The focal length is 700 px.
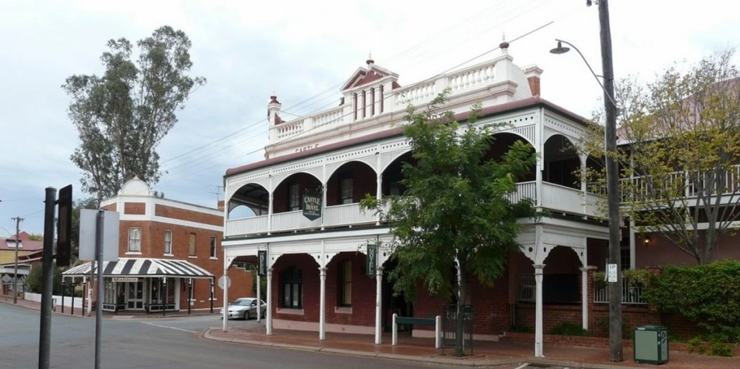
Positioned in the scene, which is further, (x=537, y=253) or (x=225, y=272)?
(x=225, y=272)

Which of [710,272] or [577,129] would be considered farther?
[577,129]

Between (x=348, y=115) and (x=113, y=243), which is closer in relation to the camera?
(x=113, y=243)

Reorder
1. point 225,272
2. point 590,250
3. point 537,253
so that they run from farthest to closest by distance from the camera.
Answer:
point 225,272 → point 590,250 → point 537,253

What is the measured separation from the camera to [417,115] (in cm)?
1861

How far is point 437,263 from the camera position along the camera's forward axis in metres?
17.9

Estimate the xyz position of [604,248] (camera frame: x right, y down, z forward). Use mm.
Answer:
(7993, 2191, 23766)

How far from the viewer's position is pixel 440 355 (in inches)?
738

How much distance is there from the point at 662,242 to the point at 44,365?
65.8 feet

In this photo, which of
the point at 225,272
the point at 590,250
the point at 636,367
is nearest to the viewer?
the point at 636,367

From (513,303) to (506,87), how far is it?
23.3ft

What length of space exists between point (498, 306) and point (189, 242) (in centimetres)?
3347

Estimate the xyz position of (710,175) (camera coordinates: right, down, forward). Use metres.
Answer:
(8.98, -0.24, 18.41)

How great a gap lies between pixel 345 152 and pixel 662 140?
10.1 metres

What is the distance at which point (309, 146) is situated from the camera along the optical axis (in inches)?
1228

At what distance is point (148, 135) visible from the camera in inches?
2056

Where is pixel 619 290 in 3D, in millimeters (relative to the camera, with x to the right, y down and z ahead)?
(6007, 2550, 16781)

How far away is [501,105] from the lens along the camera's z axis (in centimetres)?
1986

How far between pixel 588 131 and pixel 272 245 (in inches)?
504

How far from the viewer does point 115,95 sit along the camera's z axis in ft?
166

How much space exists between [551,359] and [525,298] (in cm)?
479

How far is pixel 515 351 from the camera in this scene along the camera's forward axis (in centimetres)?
1911

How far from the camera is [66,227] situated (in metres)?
8.27
